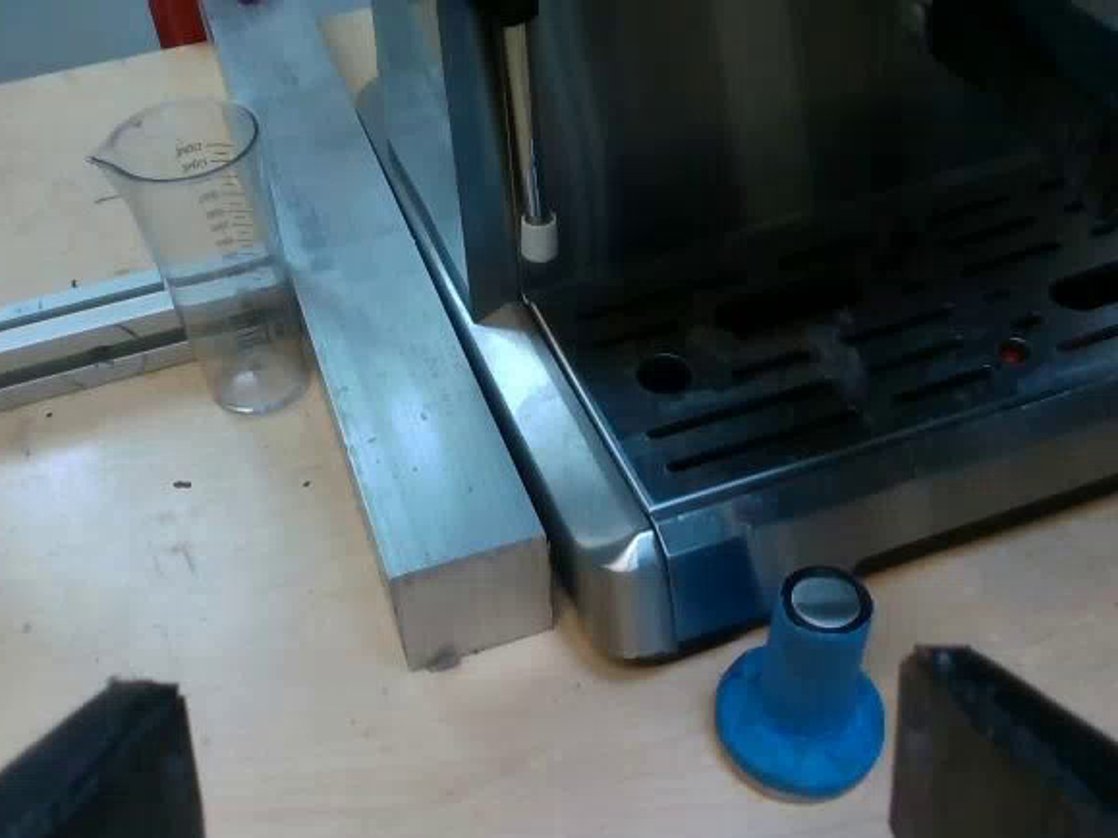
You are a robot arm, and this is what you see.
Check whether the width of the blue tamper is under 6 cm. Reply YES or NO. -> YES.
What's the depth to the espresso machine (cm)? Leave out the unit. -> 43.4
How far do you reckon the blue tamper seen at (798, 709) is from the espresso machine seen at (773, 259) (cm)? Leave out the unit. -> 17.8
